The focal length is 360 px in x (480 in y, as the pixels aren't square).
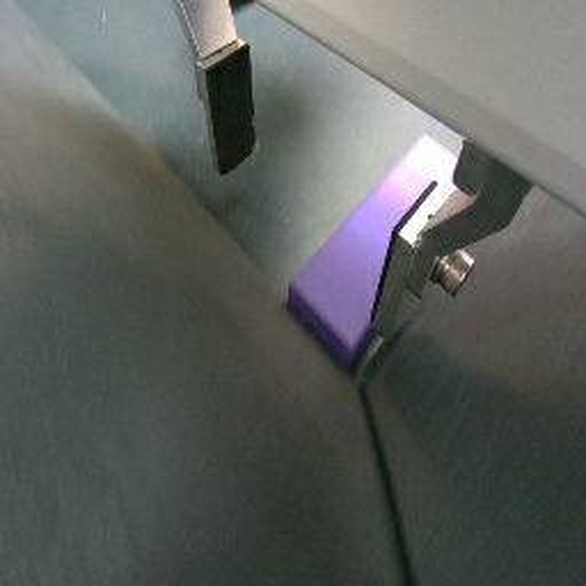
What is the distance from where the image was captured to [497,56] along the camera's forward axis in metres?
0.057

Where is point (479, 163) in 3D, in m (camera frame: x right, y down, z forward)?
(0.048, -0.024, 0.088)

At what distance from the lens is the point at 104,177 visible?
0.128 metres

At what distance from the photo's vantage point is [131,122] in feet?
0.684

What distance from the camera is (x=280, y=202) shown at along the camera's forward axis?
186 mm

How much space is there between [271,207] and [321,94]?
8.1 cm

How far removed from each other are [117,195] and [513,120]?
11.7cm

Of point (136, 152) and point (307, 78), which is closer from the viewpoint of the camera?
point (136, 152)

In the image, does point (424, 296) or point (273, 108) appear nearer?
point (424, 296)

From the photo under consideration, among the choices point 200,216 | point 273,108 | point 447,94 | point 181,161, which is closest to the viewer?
point 447,94

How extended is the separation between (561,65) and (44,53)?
0.239 meters

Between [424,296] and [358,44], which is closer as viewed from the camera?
[358,44]

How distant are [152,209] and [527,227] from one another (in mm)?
146

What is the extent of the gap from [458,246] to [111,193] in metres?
0.112

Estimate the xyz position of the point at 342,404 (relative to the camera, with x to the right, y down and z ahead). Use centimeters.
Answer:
(1.8, 2.7, 11.4)

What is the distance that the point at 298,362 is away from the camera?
0.386 ft

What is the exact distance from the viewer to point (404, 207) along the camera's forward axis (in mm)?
160

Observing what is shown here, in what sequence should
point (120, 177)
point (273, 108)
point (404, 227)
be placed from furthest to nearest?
1. point (273, 108)
2. point (120, 177)
3. point (404, 227)

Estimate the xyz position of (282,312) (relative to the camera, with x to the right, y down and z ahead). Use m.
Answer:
(-0.001, 0.006, 0.141)

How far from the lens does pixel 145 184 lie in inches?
5.85

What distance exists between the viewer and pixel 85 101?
181 millimetres

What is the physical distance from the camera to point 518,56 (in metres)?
0.055

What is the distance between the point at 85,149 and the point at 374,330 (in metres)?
0.122
